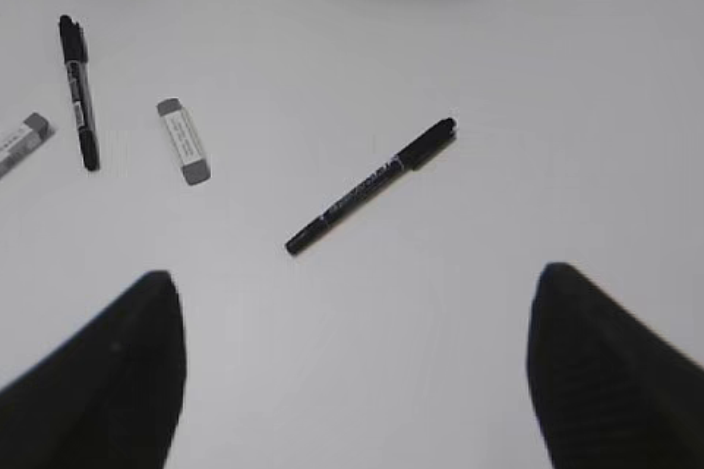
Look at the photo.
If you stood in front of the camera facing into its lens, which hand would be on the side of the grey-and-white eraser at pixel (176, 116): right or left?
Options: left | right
right
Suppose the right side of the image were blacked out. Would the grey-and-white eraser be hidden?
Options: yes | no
no
